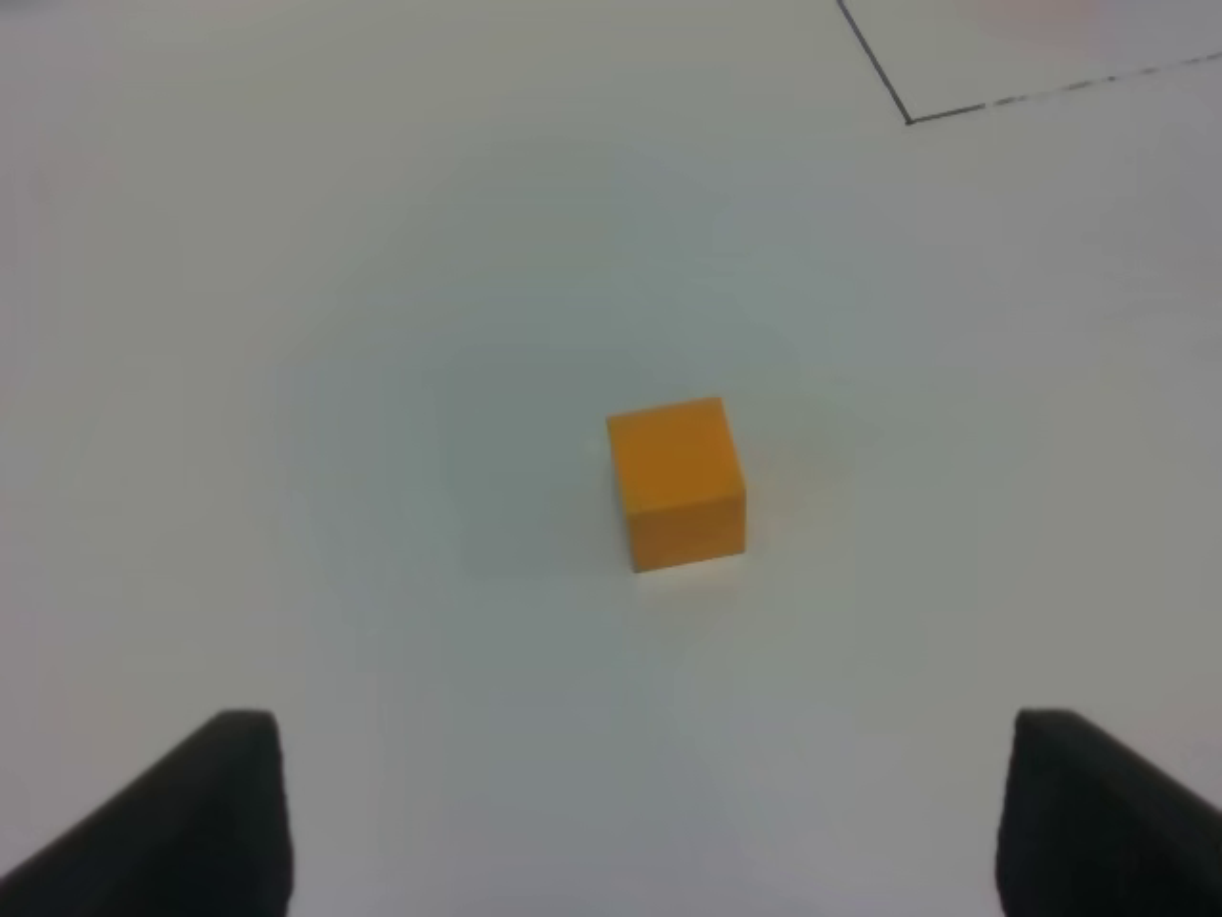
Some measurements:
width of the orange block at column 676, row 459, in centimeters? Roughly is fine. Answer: 4 centimeters
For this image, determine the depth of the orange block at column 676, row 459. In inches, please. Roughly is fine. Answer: 14 inches
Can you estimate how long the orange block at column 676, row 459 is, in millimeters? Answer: 53 millimeters
